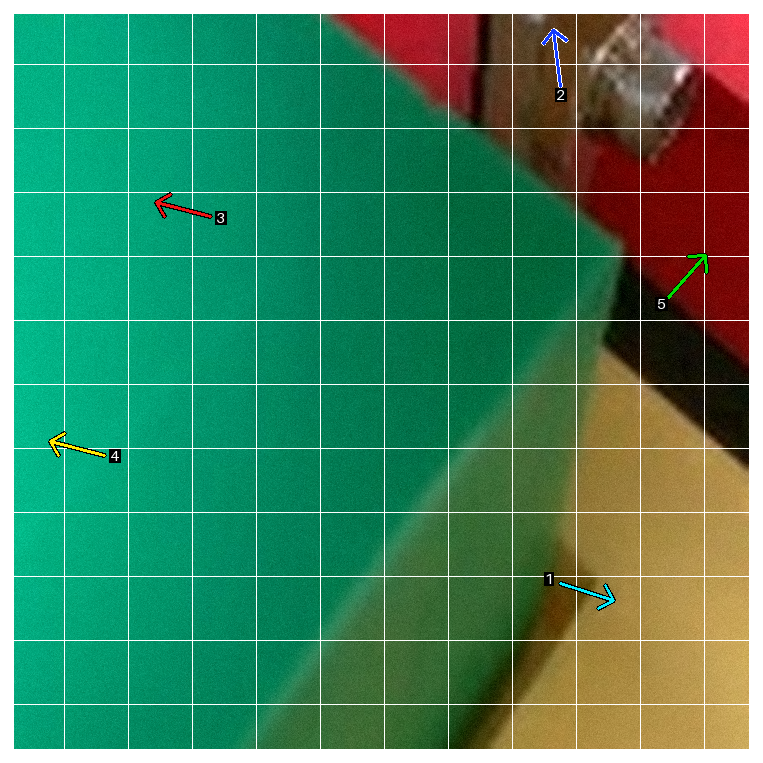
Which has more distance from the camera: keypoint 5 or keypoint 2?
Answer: keypoint 5
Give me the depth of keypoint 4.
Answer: about 1.9 inches
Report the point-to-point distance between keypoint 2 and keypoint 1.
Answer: about 2.0 inches
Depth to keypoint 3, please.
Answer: about 2.1 inches
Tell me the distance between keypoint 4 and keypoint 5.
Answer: about 4.4 inches
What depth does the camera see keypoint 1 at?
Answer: about 2.9 inches
